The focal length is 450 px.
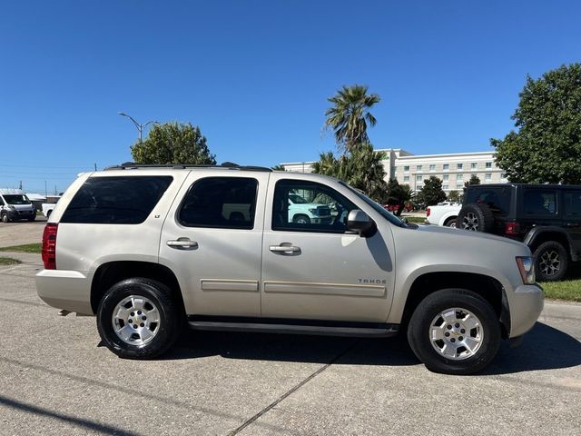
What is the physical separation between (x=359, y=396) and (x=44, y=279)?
323cm

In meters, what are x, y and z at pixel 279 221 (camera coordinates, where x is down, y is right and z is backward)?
(0.03, -0.11, -4.32)

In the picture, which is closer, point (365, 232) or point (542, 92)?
point (365, 232)

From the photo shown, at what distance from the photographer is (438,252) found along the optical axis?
412 cm

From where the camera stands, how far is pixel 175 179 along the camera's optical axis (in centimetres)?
456

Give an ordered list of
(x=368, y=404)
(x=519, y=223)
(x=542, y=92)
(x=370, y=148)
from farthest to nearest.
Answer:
(x=370, y=148) → (x=542, y=92) → (x=519, y=223) → (x=368, y=404)

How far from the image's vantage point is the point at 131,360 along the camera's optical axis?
4.43 meters

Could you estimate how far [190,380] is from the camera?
394 cm

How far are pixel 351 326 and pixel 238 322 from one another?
109 cm

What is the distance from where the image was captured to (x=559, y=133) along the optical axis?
2277cm

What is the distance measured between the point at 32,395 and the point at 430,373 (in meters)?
3.40

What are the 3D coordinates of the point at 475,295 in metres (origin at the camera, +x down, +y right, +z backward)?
(0.71, 1.70, -4.14)

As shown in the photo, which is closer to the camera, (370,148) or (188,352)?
(188,352)

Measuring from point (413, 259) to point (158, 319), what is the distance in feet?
8.23

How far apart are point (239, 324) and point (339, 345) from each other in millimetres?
1241

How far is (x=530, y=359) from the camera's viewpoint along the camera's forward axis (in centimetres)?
460

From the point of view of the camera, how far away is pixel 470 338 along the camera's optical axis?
4.13 meters

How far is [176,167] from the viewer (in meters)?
4.71

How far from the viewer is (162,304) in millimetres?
4352

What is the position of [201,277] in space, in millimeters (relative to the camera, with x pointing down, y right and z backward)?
(565, -841, -4285)

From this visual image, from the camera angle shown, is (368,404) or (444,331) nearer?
(368,404)

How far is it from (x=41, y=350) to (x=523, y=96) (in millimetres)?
26325

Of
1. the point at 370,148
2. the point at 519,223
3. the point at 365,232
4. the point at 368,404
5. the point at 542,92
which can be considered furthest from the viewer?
the point at 370,148
